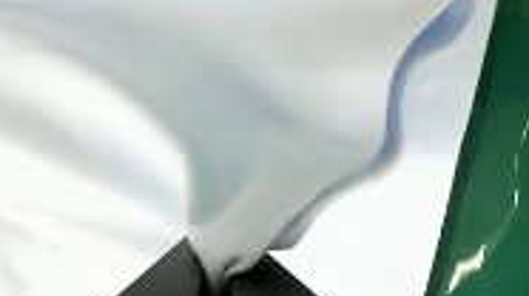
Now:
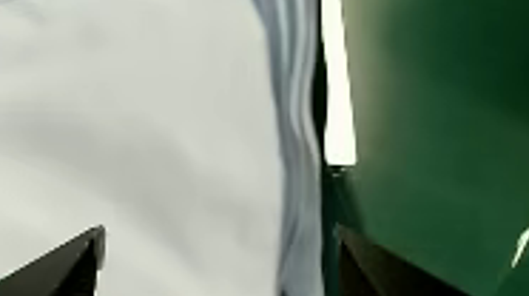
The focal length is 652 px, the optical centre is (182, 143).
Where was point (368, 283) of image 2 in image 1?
on the gripper
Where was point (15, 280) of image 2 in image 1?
on the gripper
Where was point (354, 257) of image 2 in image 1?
on the gripper
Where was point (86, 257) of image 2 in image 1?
on the gripper
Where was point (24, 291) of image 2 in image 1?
on the gripper
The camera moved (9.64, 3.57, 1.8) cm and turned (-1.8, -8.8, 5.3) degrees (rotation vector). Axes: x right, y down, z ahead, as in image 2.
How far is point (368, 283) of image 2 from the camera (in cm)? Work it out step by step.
In image 1: it moves with the camera, so can't triangulate
Depth ≈ 13.7 cm
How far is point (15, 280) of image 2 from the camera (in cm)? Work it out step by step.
In image 1: it moves with the camera, so can't triangulate
Depth ≈ 13.1 cm
